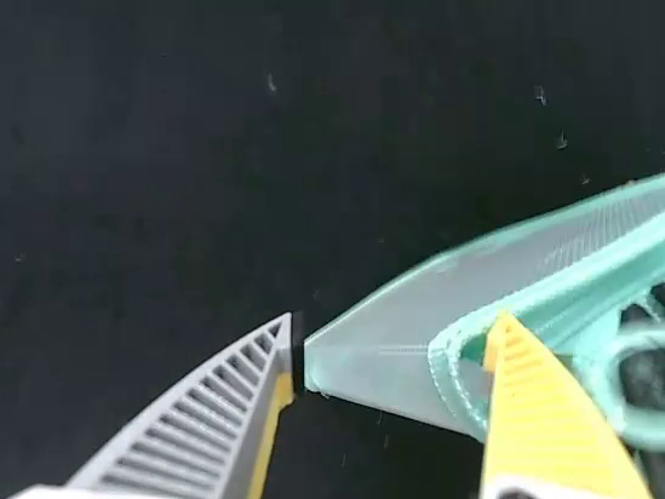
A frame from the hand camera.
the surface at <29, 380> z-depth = 11.6 in
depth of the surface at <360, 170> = 14.0 in
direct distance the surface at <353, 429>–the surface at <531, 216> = 7.3 in
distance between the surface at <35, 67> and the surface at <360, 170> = 8.0 in
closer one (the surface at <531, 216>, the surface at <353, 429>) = the surface at <353, 429>
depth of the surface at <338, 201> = 13.8 in
